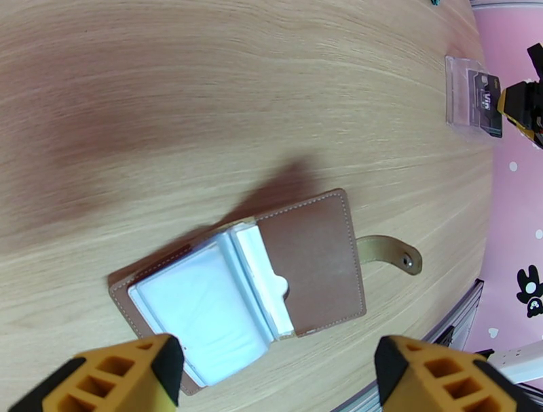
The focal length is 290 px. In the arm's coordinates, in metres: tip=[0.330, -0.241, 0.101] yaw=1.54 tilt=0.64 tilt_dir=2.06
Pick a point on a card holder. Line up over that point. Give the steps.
Card holder: at (315, 261)
Where the gripper would land: (201, 275)
Offset right in the image ≈ 0.072 m
Offset up in the image ≈ -0.001 m
Image right, in the arm's axes = (cos(yaw), sin(yaw)) = (cos(1.54), sin(1.54)) = (0.031, 1.000)
Image up, in the arm's axes = (-sin(yaw), cos(yaw)) = (-1.000, 0.031)
Move = offset right × image right + offset up × image up = 0.072 × (0.031, 1.000) + (-0.001) × (-1.000, 0.031) = (0.003, 0.072) m
New position = tip + move = (0.330, -0.241) + (0.003, 0.072) = (0.333, -0.169) m
Length of the move = √(0.003² + 0.072²) = 0.072 m
Lined up before the move (within 0.02 m)? 0.072 ≥ 0.02, so no
